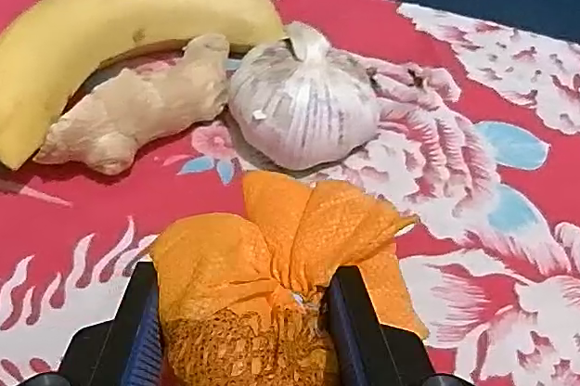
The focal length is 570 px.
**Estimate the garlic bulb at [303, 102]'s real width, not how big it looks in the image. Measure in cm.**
Something like 5.0 cm.

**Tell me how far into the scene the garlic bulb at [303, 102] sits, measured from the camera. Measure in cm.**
18.8 cm or so.

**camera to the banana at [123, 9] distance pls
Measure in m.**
Looks like 0.213 m.

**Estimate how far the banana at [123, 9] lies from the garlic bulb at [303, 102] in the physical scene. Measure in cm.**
approx 8.0 cm

